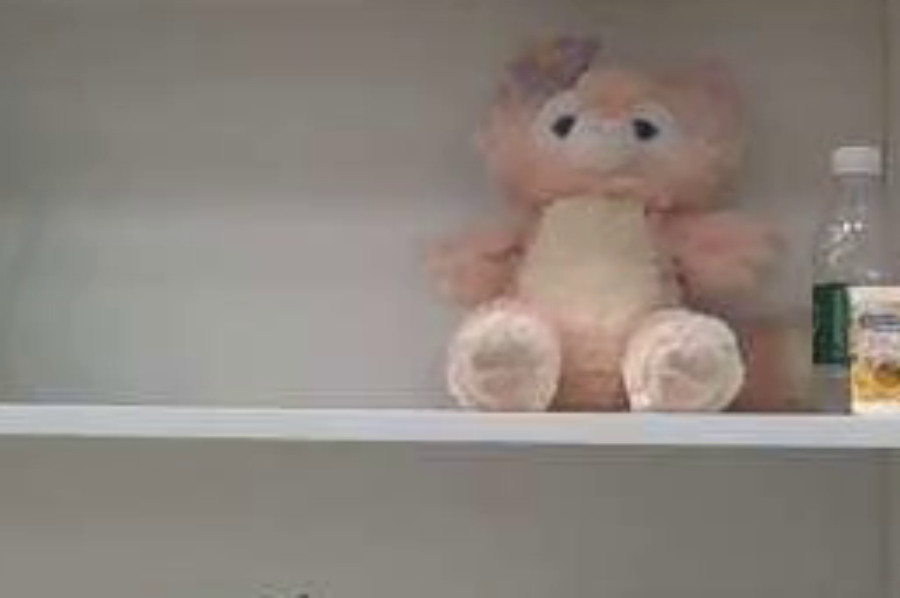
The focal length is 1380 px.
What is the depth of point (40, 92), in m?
1.118
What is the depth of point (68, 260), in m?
1.107
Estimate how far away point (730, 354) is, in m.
0.842
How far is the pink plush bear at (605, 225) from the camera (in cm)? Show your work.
Actual size: about 18.7 cm
Edges: (492, 225), (761, 225)
Size in the image = 761 - 492 = 269 px
Depth = focal length * actual size / size in the image = 1380 * 18.7 / 269 = 95.9 cm
